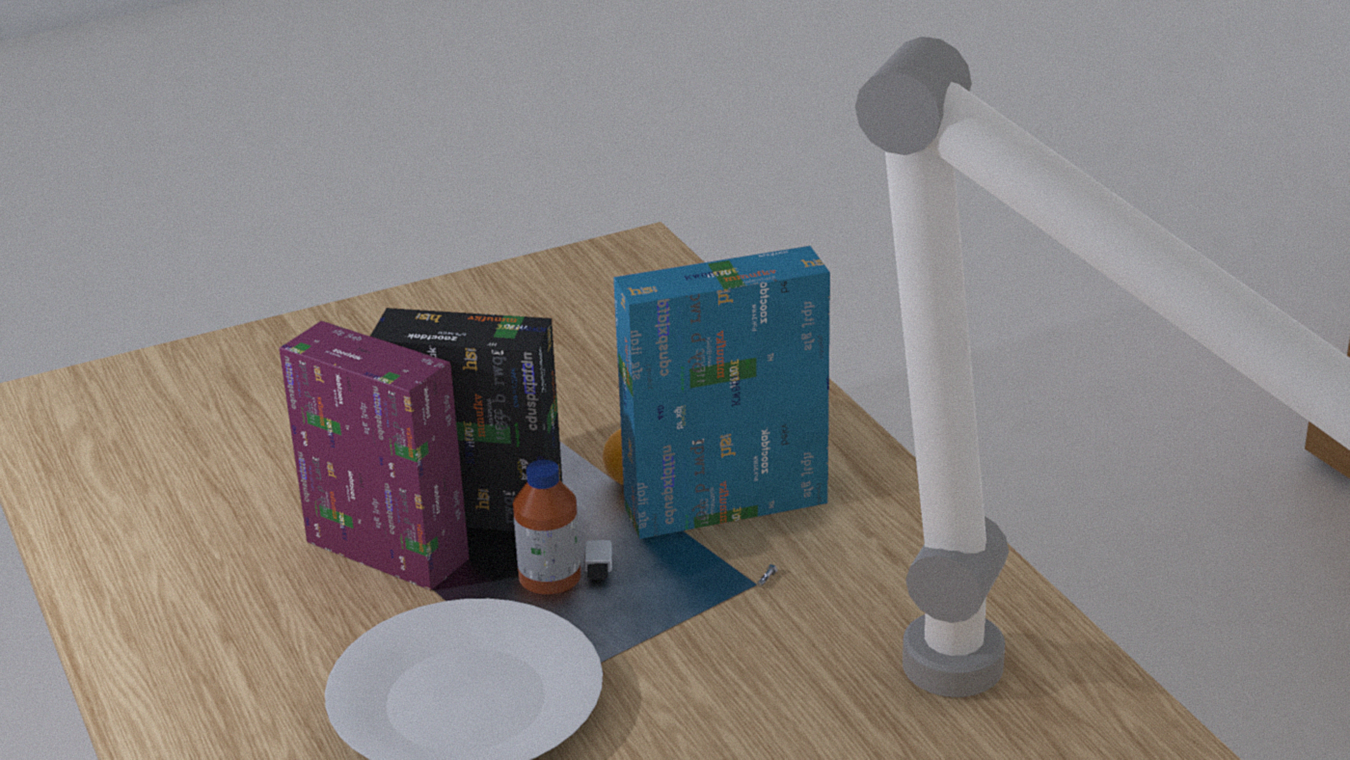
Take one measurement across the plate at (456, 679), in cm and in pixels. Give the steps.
Real size: about 24.4 cm
Opposite edges: (328, 679), (601, 679)
Size in pixels = 601 - 328 = 273 px
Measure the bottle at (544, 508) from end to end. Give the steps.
Real size: about 13.3 cm
Opposite edges: (541, 460), (551, 593)
Size in pixels = sqrt((551 - 541)^2 + (593 - 460)^2) = 133 px
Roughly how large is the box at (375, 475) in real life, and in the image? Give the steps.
Real size: about 23.7 cm
Opposite edges: (362, 334), (385, 572)
Size in pixels = sqrt((385 - 362)^2 + (572 - 334)^2) = 239 px
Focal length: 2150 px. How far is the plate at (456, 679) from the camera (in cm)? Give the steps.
Distance = focal length * real size / size in pixels = 2150 * 24.4 / 273 = 192.2 cm
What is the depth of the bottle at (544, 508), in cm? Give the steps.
Distance = focal length * real size / size in pixels = 2150 * 13.3 / 133 = 215.0 cm
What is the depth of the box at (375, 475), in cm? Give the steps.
Distance = focal length * real size / size in pixels = 2150 * 23.7 / 239 = 213.2 cm
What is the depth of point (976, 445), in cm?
181.1
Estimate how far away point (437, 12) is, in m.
5.112
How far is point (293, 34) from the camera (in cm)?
501.8
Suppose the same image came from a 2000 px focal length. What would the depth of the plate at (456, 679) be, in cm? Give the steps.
Distance = focal length * real size / size in pixels = 2000 * 24.4 / 273 = 178.8 cm
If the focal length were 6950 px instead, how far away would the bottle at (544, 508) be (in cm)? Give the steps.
Distance = focal length * real size / size in pixels = 6950 * 13.3 / 133 = 695.0 cm
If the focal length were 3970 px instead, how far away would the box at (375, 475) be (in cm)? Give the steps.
Distance = focal length * real size / size in pixels = 3970 * 23.7 / 239 = 393.7 cm
